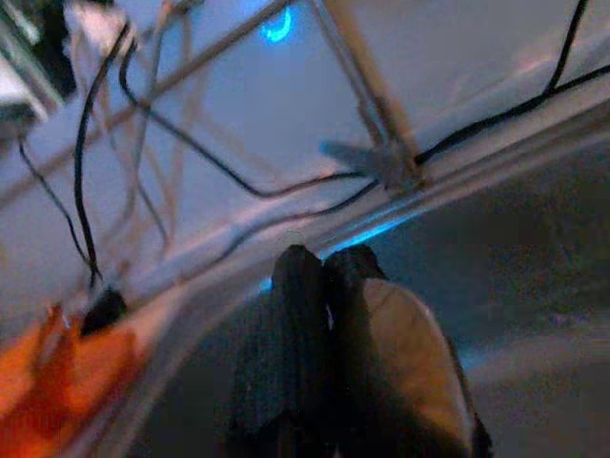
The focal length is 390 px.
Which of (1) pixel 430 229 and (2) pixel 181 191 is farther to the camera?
(2) pixel 181 191

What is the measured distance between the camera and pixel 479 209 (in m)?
0.308

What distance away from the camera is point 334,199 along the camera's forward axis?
0.408m

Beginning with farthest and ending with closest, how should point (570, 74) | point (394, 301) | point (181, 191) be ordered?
point (181, 191) → point (570, 74) → point (394, 301)

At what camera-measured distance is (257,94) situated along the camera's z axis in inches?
15.00

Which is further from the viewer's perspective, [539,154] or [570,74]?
[570,74]

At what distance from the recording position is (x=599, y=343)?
0.314 metres

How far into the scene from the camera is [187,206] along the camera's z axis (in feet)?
1.491

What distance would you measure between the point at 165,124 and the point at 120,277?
0.222 metres

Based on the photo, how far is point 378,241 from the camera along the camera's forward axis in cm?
33.5

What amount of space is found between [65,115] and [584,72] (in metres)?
0.507

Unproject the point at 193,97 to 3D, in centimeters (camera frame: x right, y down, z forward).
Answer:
(-11.3, -13.0, 39.0)

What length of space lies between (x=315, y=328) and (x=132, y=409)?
289 mm

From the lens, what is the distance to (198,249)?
1.557ft

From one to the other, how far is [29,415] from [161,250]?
23.0 centimetres

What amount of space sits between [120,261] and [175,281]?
0.079 m

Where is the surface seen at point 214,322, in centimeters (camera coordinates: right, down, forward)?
(-8.3, 9.3, 35.4)

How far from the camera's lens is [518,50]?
0.344m

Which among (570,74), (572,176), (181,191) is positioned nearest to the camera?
(572,176)

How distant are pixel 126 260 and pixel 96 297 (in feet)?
0.197

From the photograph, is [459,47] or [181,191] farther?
[181,191]

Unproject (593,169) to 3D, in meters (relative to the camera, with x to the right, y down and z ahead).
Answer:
(0.214, -0.040, 0.276)

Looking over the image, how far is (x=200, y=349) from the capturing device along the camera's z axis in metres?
0.339
